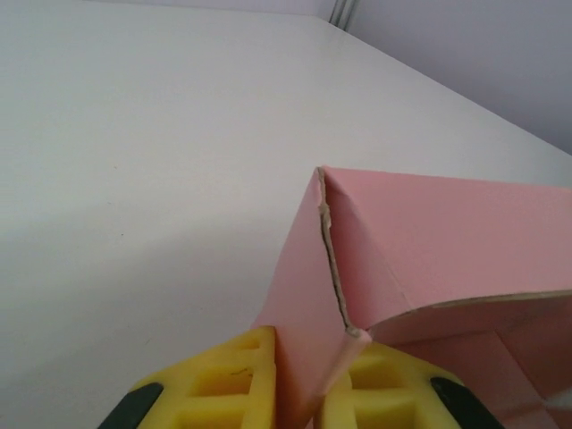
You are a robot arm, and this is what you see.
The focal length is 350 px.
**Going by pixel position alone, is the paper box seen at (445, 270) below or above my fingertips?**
above

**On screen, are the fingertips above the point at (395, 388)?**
yes

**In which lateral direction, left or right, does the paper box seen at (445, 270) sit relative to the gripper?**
right

